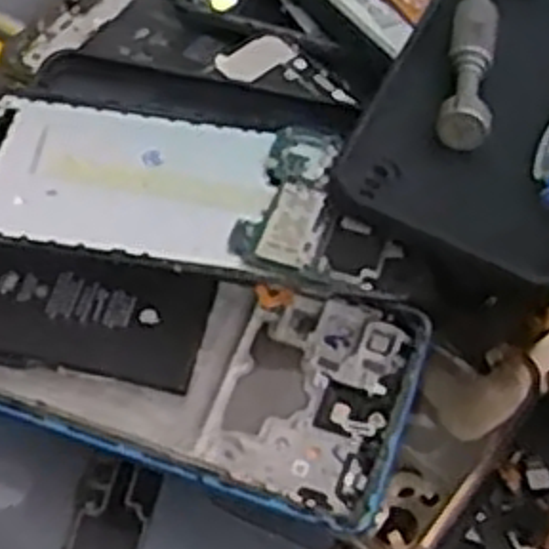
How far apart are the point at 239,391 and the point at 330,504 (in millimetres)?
45

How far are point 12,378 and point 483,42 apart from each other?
0.650 feet

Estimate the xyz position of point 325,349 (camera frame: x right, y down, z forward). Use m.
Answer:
(0.015, 0.023, 0.348)

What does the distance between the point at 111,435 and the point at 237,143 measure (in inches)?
4.25

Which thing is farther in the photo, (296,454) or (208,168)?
(208,168)

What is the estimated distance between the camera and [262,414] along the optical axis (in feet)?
1.10

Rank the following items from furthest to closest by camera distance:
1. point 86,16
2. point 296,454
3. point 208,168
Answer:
1. point 86,16
2. point 208,168
3. point 296,454

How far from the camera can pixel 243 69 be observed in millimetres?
425

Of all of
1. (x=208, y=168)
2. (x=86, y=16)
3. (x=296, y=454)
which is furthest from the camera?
(x=86, y=16)

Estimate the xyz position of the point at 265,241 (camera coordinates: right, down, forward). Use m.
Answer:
(-0.003, -0.010, 0.342)

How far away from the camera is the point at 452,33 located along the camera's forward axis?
40.6 centimetres

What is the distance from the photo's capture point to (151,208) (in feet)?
1.15

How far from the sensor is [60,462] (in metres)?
0.35

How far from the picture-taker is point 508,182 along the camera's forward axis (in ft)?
1.23

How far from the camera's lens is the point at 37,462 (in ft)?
1.15

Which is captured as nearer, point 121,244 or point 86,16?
point 121,244

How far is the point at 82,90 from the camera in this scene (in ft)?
1.28

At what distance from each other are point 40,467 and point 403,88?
0.18 m

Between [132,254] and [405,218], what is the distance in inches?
3.26

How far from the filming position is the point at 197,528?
34.0cm

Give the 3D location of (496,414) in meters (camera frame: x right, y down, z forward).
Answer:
(0.071, 0.045, 0.365)

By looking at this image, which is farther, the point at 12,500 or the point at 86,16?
the point at 86,16

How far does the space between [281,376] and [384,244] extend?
5.1cm
